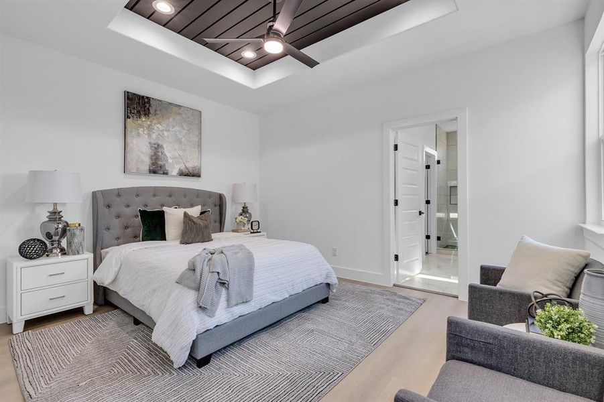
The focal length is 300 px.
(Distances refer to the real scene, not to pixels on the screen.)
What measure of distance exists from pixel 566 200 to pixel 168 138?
4.40 meters

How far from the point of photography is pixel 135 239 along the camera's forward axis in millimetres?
3527

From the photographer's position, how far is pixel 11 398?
1717 mm

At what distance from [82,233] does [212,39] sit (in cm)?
221

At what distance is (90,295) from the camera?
290cm

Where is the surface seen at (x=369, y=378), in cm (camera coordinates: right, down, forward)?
(43, 113, 190)

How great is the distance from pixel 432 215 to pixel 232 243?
454cm

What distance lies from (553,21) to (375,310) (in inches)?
122

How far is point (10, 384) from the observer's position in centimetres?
184

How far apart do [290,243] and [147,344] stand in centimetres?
155

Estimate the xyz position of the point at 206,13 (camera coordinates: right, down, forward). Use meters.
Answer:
(-0.90, -1.76, 2.80)

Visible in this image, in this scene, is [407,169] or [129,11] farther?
[407,169]

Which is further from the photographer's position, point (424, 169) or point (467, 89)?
point (424, 169)

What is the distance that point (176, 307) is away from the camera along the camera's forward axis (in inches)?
77.7

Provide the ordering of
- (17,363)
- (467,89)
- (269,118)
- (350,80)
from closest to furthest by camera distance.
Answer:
(17,363) → (467,89) → (350,80) → (269,118)

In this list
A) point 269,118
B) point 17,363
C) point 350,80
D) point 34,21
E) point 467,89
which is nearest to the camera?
point 17,363

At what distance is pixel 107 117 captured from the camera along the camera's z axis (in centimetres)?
342

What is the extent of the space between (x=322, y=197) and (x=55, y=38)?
343 centimetres

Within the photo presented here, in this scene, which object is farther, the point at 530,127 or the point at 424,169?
the point at 424,169

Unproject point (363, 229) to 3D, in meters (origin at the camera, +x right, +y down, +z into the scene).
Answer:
(0.84, 0.39, 4.04)

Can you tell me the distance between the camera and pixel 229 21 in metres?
2.92

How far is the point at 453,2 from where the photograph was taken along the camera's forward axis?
2402 millimetres

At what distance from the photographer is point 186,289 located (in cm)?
202
